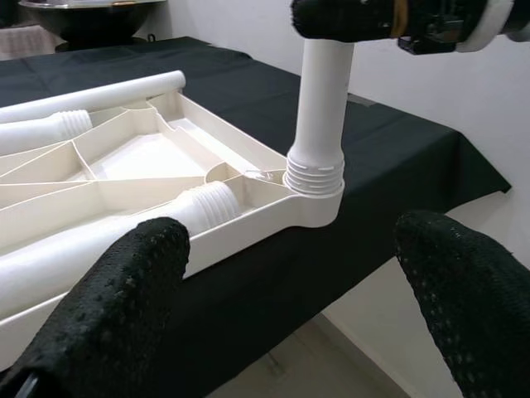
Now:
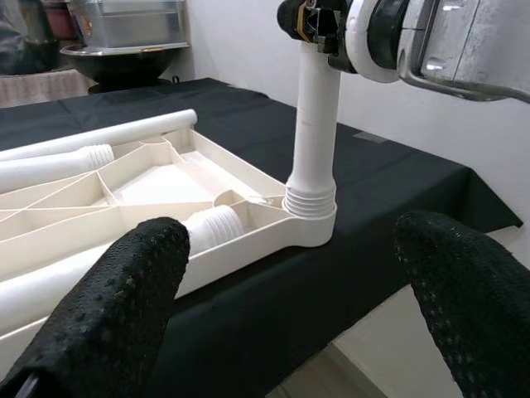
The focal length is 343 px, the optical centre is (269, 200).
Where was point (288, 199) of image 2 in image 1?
[290, 175]
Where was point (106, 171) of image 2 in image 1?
[82, 140]
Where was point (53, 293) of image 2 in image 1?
[29, 287]
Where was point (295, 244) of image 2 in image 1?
[297, 224]
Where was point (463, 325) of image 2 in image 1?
on the gripper
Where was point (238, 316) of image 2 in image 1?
[238, 302]
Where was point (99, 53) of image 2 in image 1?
[65, 6]
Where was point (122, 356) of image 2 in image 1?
on the gripper
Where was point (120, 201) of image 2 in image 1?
[99, 175]
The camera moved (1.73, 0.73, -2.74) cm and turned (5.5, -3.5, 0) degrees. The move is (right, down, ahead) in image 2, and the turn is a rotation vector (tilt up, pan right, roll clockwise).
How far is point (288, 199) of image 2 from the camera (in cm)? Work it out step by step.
In image 1: (290, 175)
Lens distortion: small
Without the rotation = (290, 175) rotated by (-5.5, 3.5, 0) degrees = (311, 208)
Parallax in x = 311 − 288 = 23 px
Pixels from centre = 311 − 269 = 42 px
Depth = (focal length × move right − pixels from centre × move ahead) / parallax = (343 × 1.73 − 42 × (-2.74)) / 23 = (593.39 − (-115.08)) / 23 = 708.47 / 23 = 30.8 cm
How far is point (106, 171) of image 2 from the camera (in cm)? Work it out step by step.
In image 1: (82, 140)
Lens distortion: small
Without the rotation = (82, 140) rotated by (-5.5, 3.5, 0) degrees = (110, 175)
Parallax in x = 110 − 106 = 4 px, too small to triangulate
Depth ≈ 41.3 cm
